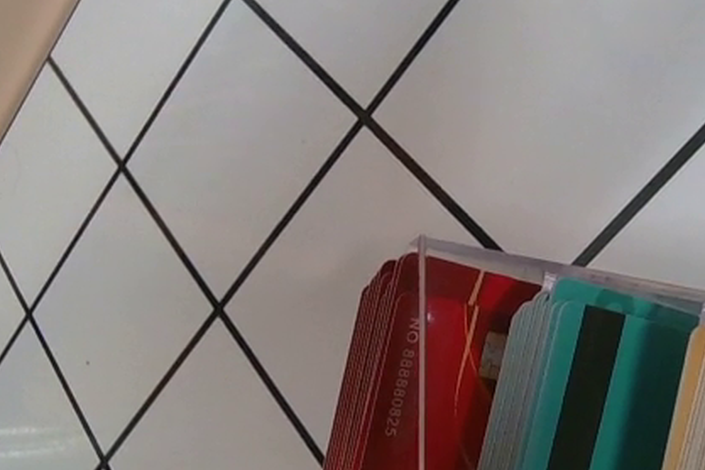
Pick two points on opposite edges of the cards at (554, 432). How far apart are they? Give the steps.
Real span ≈ 3.5 cm
Edge pixels: (493, 419), (661, 457)
Apparent span = √((661 - 493)² + (457 - 419)²) = 172 px
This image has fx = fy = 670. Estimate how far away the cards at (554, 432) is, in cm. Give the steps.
Distance = focal length × real span / apparent span = 670 × 3.5 / 172 = 13.6 cm
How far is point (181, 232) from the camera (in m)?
0.294
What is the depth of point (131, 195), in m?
0.314
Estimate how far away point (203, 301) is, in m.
0.283
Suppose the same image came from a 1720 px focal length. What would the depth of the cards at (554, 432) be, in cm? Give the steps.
Distance = focal length × real span / apparent span = 1720 × 3.5 / 172 = 35.0 cm
